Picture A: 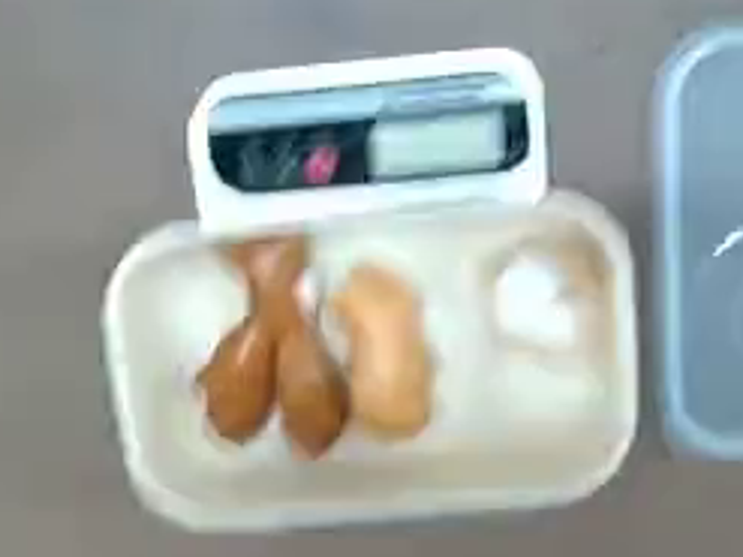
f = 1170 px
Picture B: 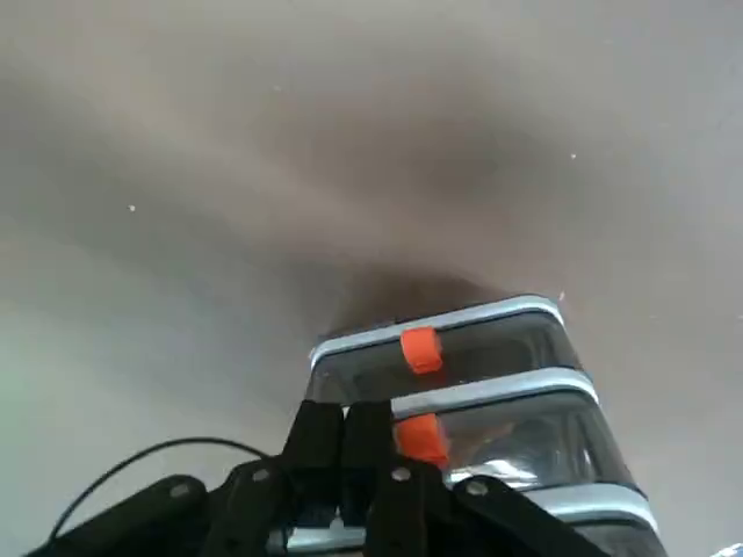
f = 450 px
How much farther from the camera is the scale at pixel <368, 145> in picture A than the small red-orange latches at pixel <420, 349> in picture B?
299 mm
